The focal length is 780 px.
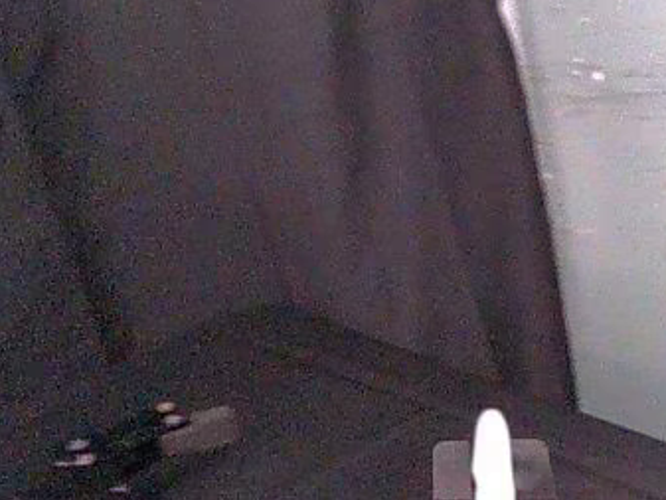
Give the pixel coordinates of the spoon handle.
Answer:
(491, 479)

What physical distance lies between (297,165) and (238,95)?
98 millimetres

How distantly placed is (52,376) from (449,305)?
427 millimetres

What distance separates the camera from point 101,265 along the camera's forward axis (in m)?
0.81

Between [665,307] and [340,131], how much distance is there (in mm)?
400

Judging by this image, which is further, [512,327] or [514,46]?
[512,327]

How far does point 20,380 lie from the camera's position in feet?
2.61

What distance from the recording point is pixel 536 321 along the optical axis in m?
0.90

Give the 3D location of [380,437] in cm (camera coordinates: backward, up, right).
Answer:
(-57.3, -13.4, 3.5)

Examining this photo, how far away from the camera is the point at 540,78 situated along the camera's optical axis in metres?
0.83

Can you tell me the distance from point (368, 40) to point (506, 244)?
27.6 cm

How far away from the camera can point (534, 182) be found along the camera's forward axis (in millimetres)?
849

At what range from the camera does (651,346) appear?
84.9cm

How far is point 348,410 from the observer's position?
62.2 centimetres

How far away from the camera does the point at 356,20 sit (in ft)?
2.66

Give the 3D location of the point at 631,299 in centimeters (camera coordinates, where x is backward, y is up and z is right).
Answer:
(-84.7, -5.6, 33.4)

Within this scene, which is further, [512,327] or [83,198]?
[512,327]

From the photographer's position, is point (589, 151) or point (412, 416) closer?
point (412, 416)
